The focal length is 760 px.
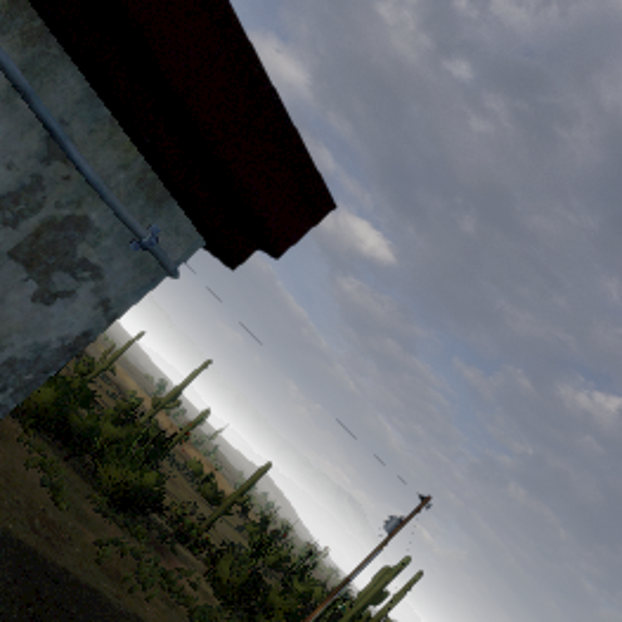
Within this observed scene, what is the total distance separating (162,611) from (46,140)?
792 inches

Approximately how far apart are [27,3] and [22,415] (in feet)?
76.2

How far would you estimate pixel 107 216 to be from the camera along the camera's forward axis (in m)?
1.51

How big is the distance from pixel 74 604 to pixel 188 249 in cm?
1427

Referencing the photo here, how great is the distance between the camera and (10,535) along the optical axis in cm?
1439

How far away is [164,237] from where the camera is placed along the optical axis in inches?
62.5

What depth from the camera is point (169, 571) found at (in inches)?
885

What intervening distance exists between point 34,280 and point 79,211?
151 mm

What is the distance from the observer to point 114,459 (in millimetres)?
26362

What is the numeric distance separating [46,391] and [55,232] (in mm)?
23018

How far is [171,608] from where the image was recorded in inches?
807

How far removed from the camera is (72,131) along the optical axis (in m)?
1.42

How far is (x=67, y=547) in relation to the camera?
17.3 metres

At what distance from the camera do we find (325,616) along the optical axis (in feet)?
191

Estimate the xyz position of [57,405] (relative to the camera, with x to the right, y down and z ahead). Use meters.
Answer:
(-7.72, 3.10, 24.13)

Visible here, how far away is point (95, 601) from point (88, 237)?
1561 centimetres

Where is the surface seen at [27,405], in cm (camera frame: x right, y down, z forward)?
(-809, 290, 2265)

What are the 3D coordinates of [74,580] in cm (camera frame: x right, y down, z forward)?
(-476, 554, 1532)
